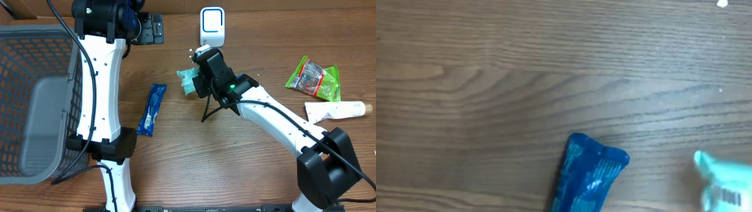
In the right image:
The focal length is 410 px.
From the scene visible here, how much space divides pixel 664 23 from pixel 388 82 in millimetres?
287

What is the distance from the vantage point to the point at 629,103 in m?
0.409

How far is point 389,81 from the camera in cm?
42.7

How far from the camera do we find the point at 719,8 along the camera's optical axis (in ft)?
1.326

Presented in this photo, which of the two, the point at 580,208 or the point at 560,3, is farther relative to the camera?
the point at 560,3

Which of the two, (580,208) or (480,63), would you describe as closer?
(580,208)

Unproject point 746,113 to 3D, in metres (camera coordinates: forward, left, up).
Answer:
(0.400, -0.181, -0.007)

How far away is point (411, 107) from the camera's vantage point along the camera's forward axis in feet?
1.393

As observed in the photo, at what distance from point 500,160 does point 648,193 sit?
14.9 centimetres

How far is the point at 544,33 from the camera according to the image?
1.367 feet

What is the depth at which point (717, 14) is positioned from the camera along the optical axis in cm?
40.4

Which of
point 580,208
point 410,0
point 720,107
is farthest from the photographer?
point 410,0

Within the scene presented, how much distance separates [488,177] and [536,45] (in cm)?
14.0

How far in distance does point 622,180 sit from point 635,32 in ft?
0.487

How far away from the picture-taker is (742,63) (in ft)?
1.316

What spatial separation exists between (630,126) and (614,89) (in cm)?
4.0

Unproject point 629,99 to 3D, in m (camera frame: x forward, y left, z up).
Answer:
(0.409, -0.066, 0.007)

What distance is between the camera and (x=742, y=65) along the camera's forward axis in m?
0.401

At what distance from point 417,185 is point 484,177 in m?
0.068

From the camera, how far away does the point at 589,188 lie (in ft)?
1.231

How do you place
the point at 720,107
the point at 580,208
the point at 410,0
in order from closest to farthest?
1. the point at 580,208
2. the point at 720,107
3. the point at 410,0

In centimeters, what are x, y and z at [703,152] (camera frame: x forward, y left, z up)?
(40.3, -13.8, -4.6)
